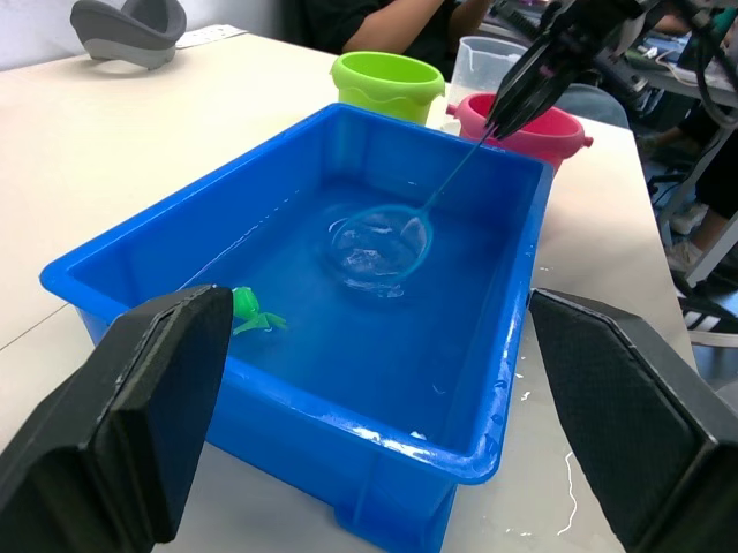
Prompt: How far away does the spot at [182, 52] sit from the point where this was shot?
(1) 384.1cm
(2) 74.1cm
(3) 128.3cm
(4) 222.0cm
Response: (2) 74.1cm

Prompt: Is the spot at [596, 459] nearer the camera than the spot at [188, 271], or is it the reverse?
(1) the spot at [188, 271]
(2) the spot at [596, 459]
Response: (2) the spot at [596, 459]

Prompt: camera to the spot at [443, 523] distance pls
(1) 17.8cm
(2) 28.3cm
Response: (1) 17.8cm

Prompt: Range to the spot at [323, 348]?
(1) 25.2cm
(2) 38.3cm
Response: (1) 25.2cm

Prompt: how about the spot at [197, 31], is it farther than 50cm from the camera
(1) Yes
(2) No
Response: (1) Yes

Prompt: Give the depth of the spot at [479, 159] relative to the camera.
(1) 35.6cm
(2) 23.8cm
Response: (1) 35.6cm

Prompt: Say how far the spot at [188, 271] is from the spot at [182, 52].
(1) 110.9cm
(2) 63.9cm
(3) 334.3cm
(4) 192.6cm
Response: (2) 63.9cm

